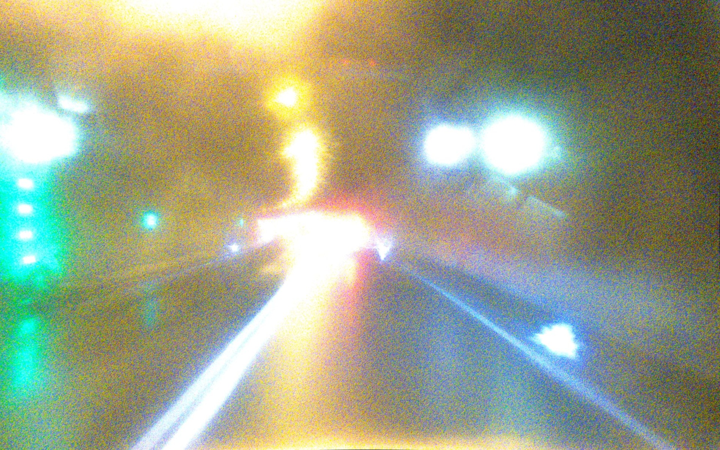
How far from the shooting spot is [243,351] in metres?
7.51

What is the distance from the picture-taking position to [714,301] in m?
6.37

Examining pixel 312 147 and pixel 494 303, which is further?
pixel 312 147

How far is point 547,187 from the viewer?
473 inches

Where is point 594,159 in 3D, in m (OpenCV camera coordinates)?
(3.59, -0.92, 9.51)

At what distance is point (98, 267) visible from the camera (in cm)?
1547

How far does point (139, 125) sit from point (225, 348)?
12623 millimetres

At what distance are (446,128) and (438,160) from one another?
3.41 feet

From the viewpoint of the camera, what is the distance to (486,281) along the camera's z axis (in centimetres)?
1510

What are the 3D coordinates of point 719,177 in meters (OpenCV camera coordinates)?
(3.74, -0.44, 6.40)

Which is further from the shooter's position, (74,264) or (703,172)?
(74,264)

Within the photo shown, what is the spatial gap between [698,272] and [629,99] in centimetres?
272

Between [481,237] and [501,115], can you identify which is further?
[481,237]

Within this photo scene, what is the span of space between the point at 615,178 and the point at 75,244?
477 inches

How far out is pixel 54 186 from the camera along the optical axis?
524 inches

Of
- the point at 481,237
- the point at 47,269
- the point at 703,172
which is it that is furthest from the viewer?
the point at 481,237

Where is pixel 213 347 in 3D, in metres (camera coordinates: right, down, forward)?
(-1.88, 1.48, 7.48)

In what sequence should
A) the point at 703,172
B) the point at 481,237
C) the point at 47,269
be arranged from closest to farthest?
the point at 703,172
the point at 47,269
the point at 481,237

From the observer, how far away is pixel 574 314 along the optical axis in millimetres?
9558

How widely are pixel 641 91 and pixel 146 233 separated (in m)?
16.2

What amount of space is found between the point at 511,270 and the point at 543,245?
1.83 m

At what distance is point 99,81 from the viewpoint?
47.4 feet

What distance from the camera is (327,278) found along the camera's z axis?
2921 centimetres
